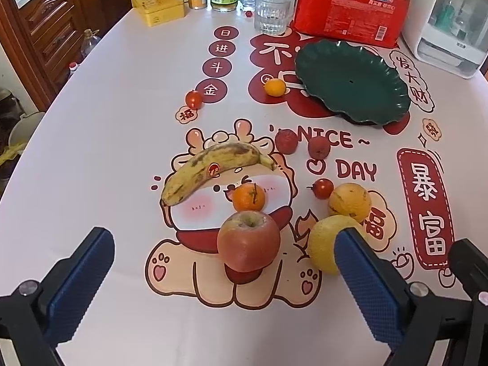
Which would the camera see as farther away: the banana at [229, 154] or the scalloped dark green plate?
The scalloped dark green plate
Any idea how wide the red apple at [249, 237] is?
2.6 inches
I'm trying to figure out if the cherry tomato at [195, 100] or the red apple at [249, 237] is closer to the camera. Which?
The red apple
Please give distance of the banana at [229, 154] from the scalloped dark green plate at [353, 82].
12.2 inches
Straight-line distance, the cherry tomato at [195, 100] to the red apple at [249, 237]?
9.5 inches
